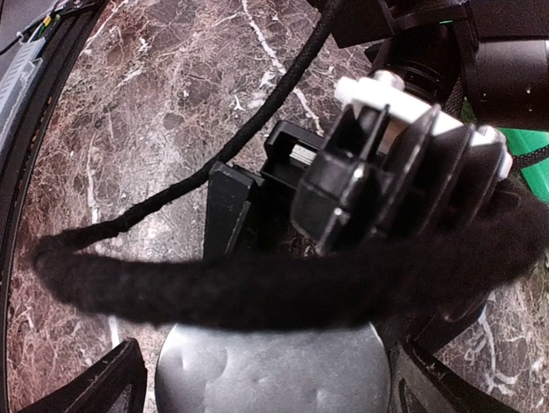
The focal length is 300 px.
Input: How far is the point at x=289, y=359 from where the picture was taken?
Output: 0.090 metres
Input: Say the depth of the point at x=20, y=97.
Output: 0.227 metres
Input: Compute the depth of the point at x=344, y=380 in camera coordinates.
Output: 0.087 metres
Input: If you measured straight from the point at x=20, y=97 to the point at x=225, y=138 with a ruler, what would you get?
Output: 0.250 metres
